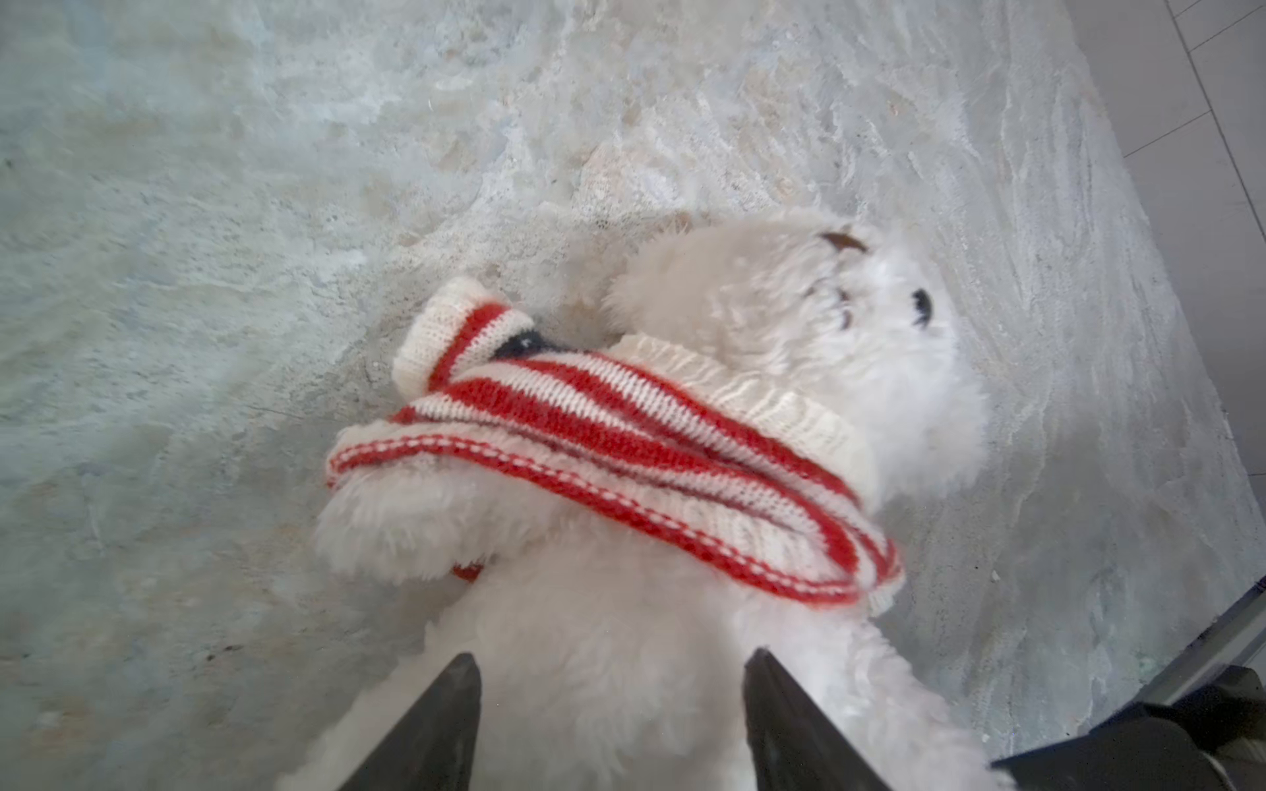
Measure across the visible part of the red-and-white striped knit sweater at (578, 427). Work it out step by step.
True size ≈ 14.2 cm
Opposite edges: (398, 387), (873, 493)
Apparent size = √((873 - 398)² + (493 - 387)²) = 487 px
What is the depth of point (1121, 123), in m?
0.47
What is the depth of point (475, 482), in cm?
11.1
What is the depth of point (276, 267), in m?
0.16
